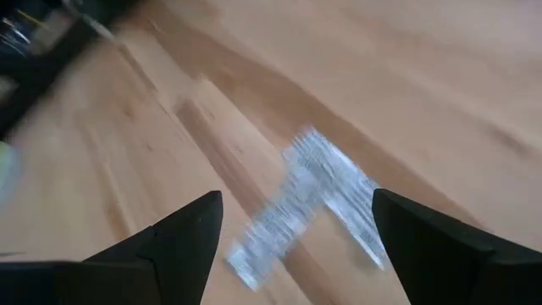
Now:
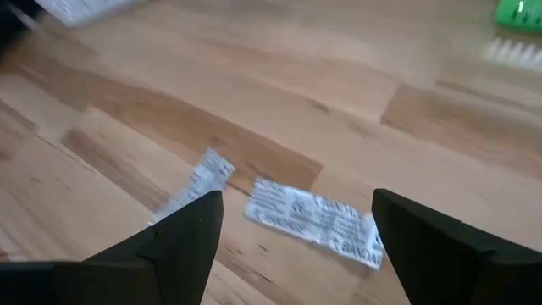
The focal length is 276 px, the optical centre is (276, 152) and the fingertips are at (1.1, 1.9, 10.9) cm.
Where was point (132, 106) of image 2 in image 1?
[244, 82]
